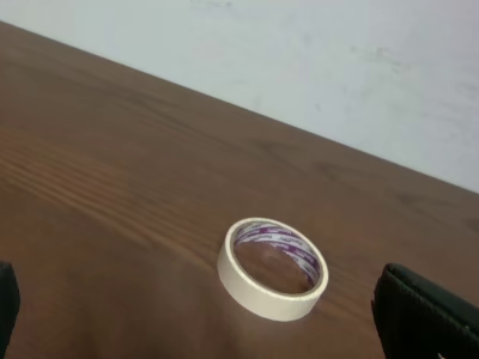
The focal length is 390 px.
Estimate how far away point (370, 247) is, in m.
0.41
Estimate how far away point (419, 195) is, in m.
0.53
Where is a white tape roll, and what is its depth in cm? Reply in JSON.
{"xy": [282, 306], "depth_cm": 29.4}
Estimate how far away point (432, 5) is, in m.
0.50
